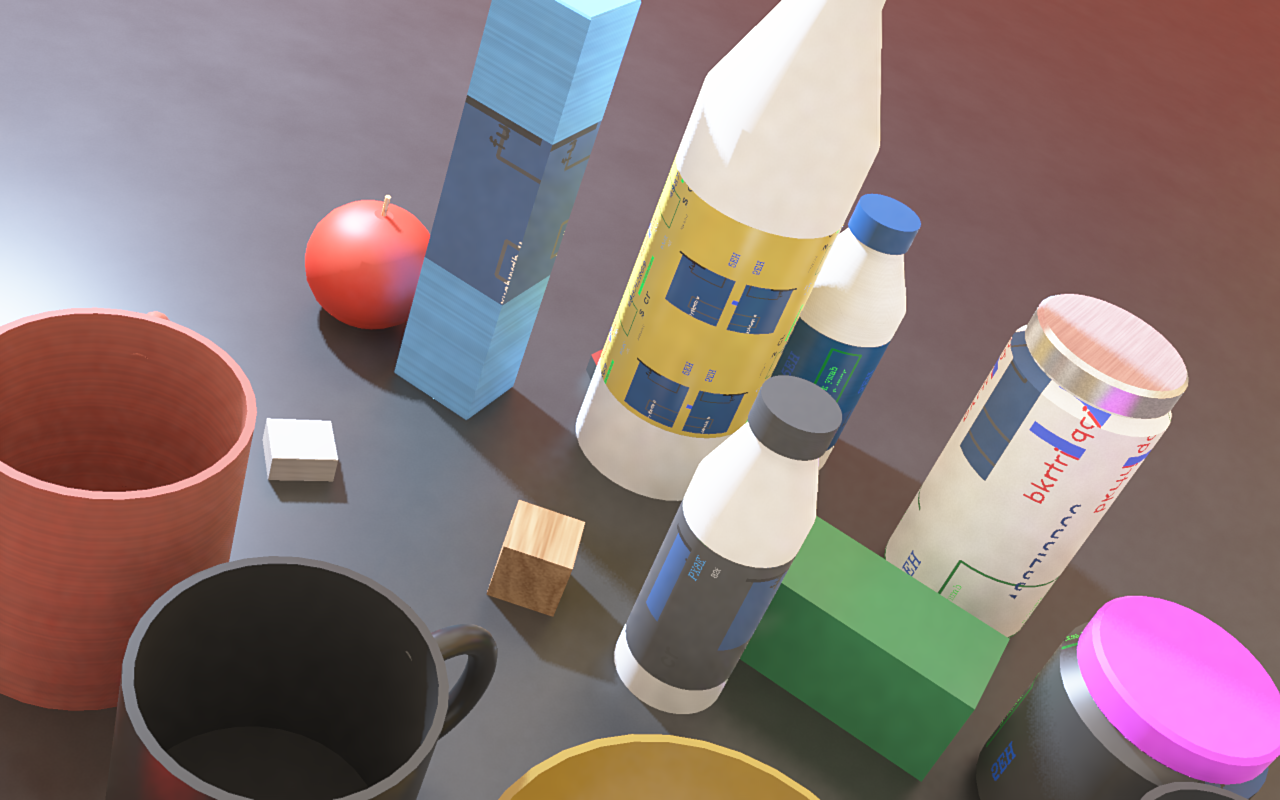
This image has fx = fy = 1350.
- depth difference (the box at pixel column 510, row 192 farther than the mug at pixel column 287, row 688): 107 mm
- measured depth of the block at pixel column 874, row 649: 527 mm
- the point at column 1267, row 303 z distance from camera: 1024 mm
